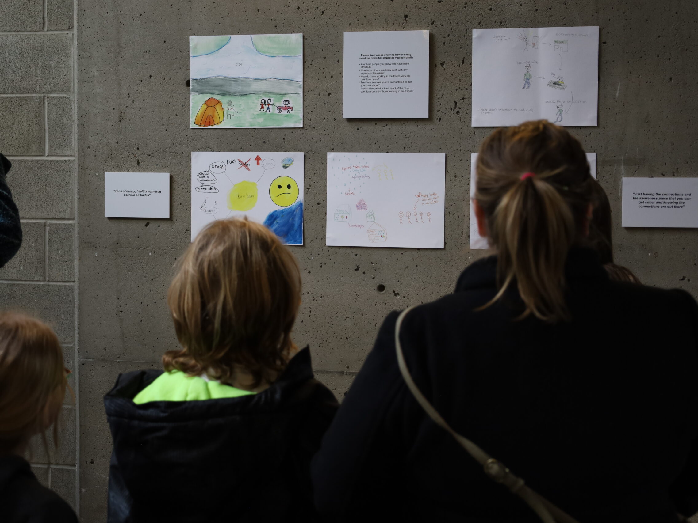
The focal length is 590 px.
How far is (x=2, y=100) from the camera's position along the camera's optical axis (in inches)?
106

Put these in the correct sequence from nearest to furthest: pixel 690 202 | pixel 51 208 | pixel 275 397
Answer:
pixel 275 397, pixel 690 202, pixel 51 208

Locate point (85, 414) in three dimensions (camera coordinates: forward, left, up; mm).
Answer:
(2660, 1177, -684)

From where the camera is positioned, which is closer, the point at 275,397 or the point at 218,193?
the point at 275,397

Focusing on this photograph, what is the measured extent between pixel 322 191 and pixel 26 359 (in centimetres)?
151

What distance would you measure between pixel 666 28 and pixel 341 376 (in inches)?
74.3

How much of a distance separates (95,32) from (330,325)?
1.64 m

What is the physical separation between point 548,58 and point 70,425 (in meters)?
2.60

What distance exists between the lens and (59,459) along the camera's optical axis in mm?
2721

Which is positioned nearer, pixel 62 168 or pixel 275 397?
pixel 275 397

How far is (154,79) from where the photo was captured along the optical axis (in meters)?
2.57

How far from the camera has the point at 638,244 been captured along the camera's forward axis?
233 cm

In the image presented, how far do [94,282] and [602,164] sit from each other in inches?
86.6

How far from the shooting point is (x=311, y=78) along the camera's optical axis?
2474 mm

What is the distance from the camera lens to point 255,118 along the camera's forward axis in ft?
8.21

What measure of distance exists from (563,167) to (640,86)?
1607mm

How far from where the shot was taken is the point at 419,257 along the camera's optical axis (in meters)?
2.44

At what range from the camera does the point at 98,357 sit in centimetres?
265

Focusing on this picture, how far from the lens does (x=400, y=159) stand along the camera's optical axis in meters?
2.43

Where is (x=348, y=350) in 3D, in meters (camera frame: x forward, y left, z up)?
(2.51, 0.00, -0.38)

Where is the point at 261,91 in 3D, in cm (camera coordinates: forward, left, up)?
(249, 37, 71)

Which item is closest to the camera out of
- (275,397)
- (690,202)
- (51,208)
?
(275,397)
